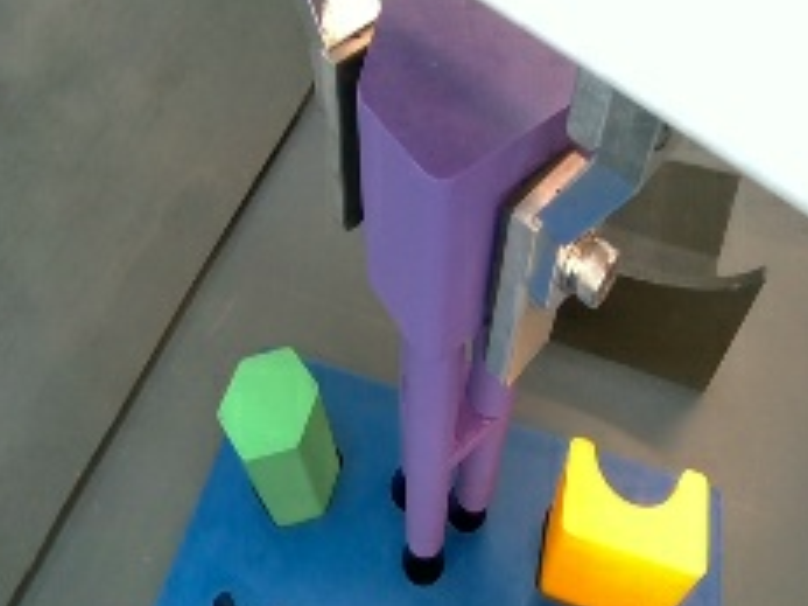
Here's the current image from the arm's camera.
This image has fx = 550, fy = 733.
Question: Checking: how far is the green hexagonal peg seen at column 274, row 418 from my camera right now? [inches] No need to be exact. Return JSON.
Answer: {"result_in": 8}

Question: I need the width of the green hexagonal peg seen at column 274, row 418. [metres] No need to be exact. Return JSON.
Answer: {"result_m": 0.03}

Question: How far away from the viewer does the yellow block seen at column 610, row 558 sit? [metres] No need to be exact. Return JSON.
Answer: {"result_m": 0.19}

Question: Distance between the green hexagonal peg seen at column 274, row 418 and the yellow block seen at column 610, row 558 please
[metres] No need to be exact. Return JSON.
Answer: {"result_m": 0.13}

